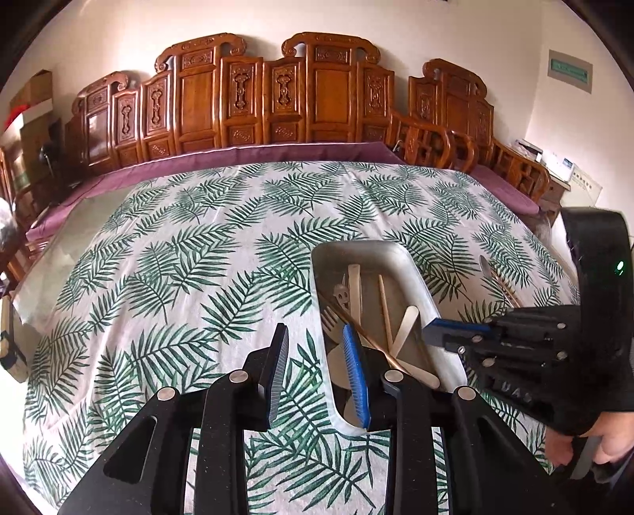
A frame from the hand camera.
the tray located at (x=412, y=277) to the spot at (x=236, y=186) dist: 42.1cm.
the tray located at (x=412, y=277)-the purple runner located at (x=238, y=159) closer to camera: The tray.
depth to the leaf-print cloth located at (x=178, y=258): 33.0cm.
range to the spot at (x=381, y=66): 96.9cm.
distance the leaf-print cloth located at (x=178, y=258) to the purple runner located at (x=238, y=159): 76.6cm.
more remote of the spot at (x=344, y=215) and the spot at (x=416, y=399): The spot at (x=344, y=215).
